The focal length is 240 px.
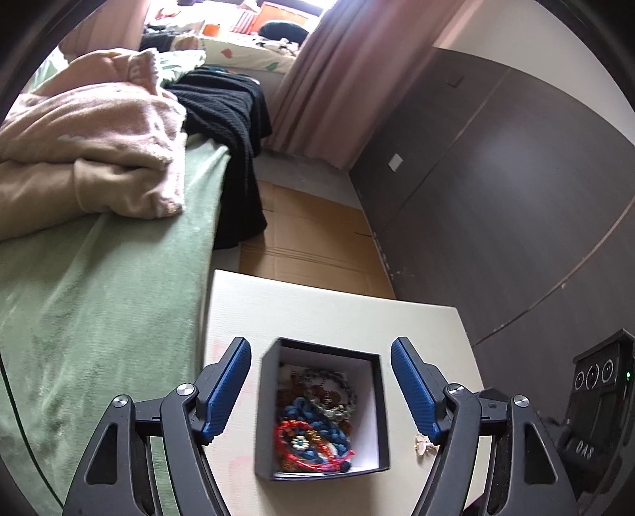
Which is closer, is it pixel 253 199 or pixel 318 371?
pixel 318 371

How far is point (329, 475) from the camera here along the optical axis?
13.4 cm

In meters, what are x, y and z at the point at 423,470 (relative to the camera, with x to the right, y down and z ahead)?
(0.128, 0.240, 0.209)

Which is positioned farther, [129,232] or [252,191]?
[252,191]

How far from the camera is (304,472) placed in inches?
5.78

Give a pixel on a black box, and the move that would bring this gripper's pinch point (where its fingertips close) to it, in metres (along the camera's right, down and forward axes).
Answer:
(381, 401), offset (0.056, 0.078, 0.063)

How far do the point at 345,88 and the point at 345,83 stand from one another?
0.03m

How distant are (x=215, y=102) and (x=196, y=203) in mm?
338

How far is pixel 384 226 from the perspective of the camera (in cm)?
122.1

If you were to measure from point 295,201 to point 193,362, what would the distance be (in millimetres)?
1092

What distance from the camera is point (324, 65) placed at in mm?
955

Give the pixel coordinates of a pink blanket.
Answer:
[90,139]

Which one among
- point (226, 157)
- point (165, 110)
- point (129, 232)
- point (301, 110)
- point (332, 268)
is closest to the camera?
point (129, 232)

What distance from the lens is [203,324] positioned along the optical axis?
23.3cm

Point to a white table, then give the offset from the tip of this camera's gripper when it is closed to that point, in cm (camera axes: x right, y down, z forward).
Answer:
[318,309], offset (-0.1, 0.7, 16.5)

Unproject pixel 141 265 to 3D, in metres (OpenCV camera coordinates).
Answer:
(-0.199, -0.011, 0.220)

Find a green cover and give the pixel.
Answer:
[99,316]

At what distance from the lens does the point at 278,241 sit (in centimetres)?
97.2

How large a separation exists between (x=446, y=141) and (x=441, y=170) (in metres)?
0.15

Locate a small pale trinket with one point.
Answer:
(422, 445)

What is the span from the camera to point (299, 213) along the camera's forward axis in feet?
3.75

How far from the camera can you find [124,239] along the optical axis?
0.22m

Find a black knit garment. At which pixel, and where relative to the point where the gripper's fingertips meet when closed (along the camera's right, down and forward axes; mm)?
(230,119), offset (-207, -400, 327)
